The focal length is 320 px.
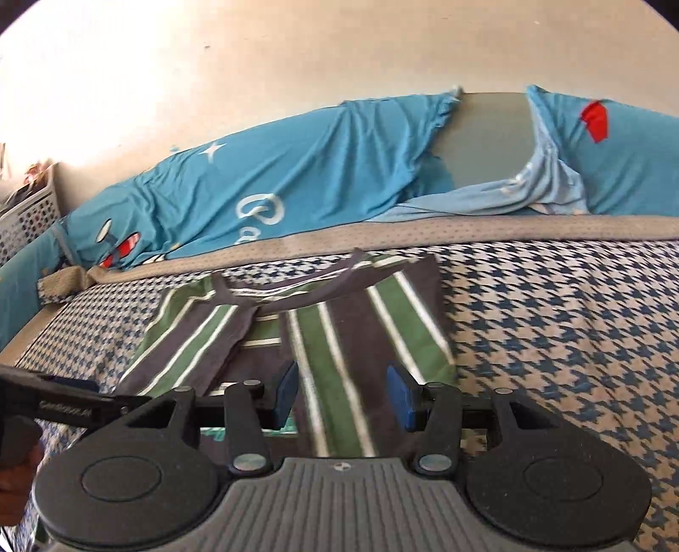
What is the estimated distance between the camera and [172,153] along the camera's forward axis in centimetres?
50.7

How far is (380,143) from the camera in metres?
0.348

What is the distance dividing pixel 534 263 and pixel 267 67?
1.508 ft

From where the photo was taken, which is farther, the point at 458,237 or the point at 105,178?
the point at 105,178

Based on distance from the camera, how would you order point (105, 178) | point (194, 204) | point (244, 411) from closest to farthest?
point (244, 411) → point (194, 204) → point (105, 178)

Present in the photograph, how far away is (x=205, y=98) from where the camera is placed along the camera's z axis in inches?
17.09

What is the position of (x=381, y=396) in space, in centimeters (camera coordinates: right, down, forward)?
(2.7, 6.9, 20.7)

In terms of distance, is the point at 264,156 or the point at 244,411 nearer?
the point at 244,411

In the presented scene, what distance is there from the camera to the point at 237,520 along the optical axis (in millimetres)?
40

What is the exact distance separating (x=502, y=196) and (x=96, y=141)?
0.820 m

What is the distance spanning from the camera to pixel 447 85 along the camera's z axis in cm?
35.5

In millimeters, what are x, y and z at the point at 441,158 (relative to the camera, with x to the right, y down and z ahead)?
(119, -162, 340)

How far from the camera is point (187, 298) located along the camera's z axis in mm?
355

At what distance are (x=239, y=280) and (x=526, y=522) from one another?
0.389 m

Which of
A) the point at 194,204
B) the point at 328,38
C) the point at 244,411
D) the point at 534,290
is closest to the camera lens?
the point at 244,411

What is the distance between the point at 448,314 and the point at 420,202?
0.522 ft

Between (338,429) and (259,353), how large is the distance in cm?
10.8

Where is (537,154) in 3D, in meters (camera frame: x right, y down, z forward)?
(0.232, -0.166, 0.296)

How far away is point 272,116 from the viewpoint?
43.8cm

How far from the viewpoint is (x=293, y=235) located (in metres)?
0.406

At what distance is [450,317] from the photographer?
9.95 inches

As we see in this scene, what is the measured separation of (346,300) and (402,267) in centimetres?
6.5

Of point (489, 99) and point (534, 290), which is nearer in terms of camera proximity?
point (534, 290)
